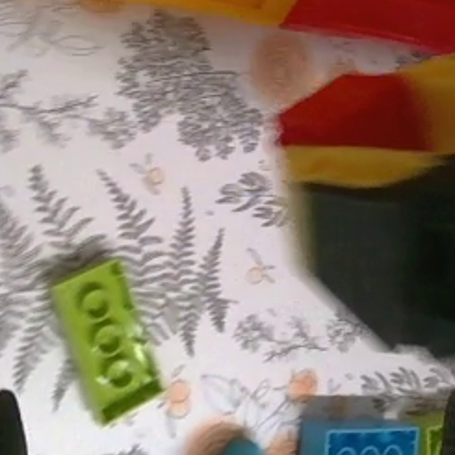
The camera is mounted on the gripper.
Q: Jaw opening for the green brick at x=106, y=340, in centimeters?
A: roughly 3.3 centimeters
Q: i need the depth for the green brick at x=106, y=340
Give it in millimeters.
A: The camera is 308 millimeters from the green brick at x=106, y=340.
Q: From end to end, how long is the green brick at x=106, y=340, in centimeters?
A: I'd put the green brick at x=106, y=340 at 6.6 centimeters.
